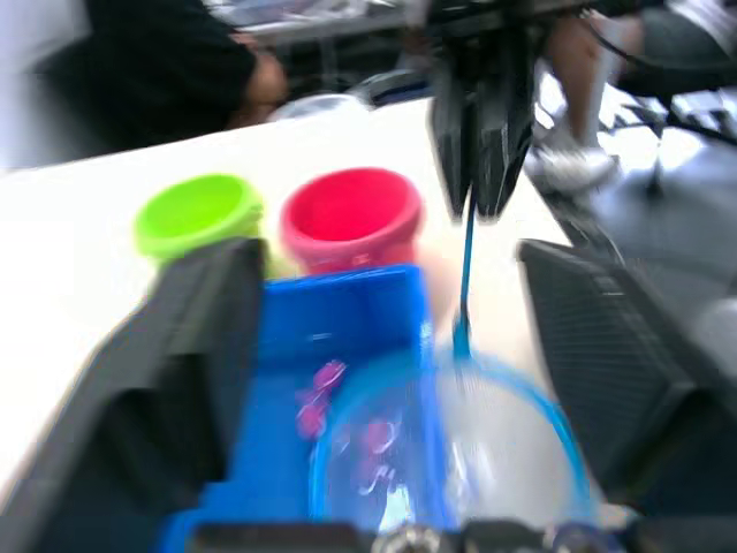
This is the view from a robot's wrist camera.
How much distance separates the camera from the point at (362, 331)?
around 32.0 centimeters
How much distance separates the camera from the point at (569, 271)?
around 7.8 centimeters
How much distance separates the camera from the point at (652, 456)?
around 6.3 centimeters
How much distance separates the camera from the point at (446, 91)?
around 18.7 centimeters
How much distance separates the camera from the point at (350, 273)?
around 30.4 centimeters
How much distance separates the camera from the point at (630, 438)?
around 6.3 centimeters
